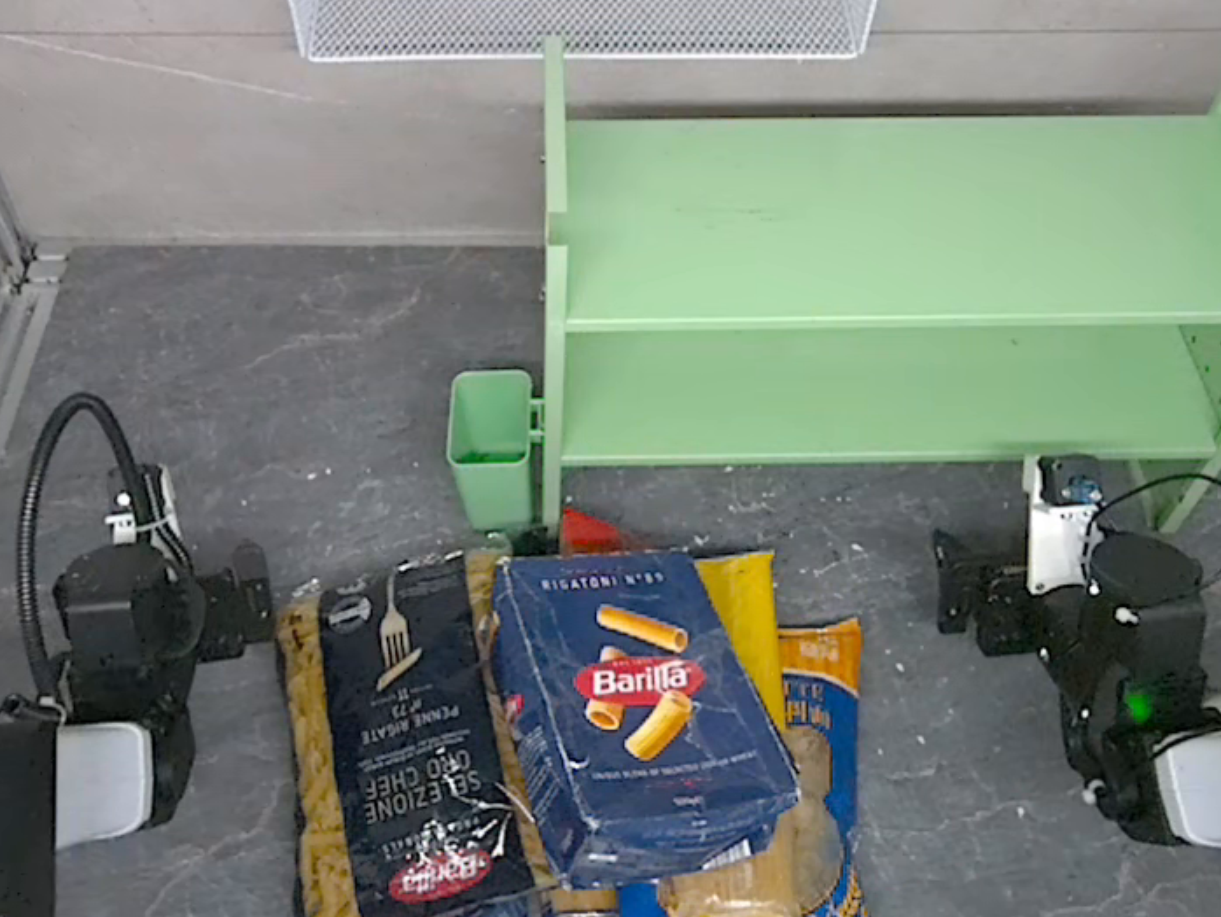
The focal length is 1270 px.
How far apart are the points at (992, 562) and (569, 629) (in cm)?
28.7
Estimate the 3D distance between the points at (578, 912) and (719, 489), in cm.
37.0
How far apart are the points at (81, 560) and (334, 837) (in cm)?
24.1
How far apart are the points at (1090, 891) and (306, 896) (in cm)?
52.0
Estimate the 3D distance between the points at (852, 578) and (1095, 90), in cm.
49.2
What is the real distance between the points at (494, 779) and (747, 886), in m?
0.168
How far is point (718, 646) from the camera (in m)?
0.829
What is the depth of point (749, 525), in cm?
103.3
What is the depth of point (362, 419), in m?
1.105
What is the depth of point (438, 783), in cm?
80.9
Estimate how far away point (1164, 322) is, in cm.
99.3
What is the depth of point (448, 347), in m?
1.150
